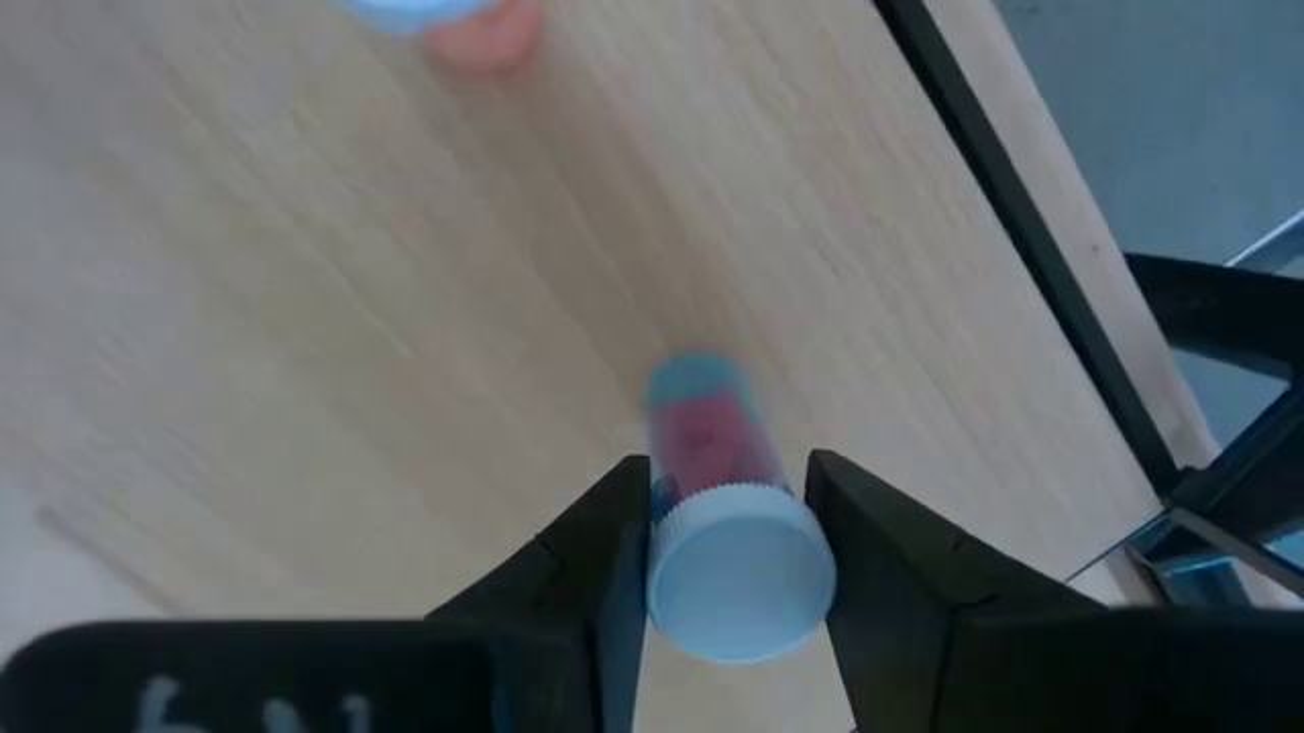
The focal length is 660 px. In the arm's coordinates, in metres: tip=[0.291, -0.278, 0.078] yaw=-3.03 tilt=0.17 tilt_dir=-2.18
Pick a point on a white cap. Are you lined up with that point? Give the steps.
White cap: at (740, 562)
Spot straight below the gripper: (725, 479)
Offset right in the picture: about -0.003 m
Offset up in the picture: about -0.001 m
Picture right, in the arm's axes = (cos(yaw), sin(yaw)) = (cos(-3.03), sin(-3.03)) = (-0.994, -0.111)
Picture up, in the arm's axes = (-sin(yaw), cos(yaw)) = (0.111, -0.994)
Move = offset right * picture right + offset up * picture up = -0.003 * (-0.994, -0.111) + (-0.001) * (0.111, -0.994) = (0.003, 0.001) m
Goal = tip + move = (0.291, -0.278) + (0.003, 0.001) = (0.294, -0.277) m
Length of the move = sqrt(0.003^2 + 0.001^2) = 0.003 m
Lined up (within 0.02 m)? 0.003 < 0.02, so yes
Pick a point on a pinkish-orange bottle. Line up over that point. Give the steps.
Pinkish-orange bottle: at (477, 31)
Spot straight below the gripper: (725, 479)
Offset right in the picture: about -0.041 m
Offset up in the picture: about 0.075 m
Picture right, in the arm's axes = (cos(yaw), sin(yaw)) = (cos(-3.03), sin(-3.03)) = (-0.994, -0.111)
Picture up, in the arm's axes = (-sin(yaw), cos(yaw)) = (0.111, -0.994)
Move = offset right * picture right + offset up * picture up = -0.041 * (-0.994, -0.111) + 0.075 * (0.111, -0.994) = (0.049, -0.070) m
Goal = tip + move = (0.291, -0.278) + (0.049, -0.070) = (0.340, -0.348) m
Length of the move = sqrt(0.049^2 + (-0.070)^2) = 0.085 m
Lined up to begin with (within 0.02 m)? 0.085 >= 0.02, so no
